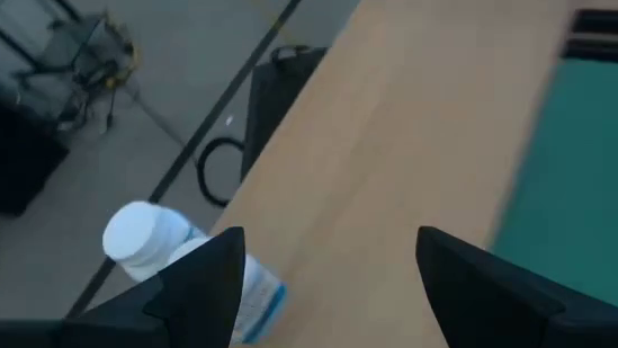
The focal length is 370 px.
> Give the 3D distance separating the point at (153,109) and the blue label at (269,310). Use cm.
Around 220cm
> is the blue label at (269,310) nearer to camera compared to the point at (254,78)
Yes
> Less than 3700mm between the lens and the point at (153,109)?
Yes
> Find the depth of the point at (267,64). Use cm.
Around 110cm
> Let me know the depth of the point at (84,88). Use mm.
Around 2582mm
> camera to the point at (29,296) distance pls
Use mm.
Around 1754mm
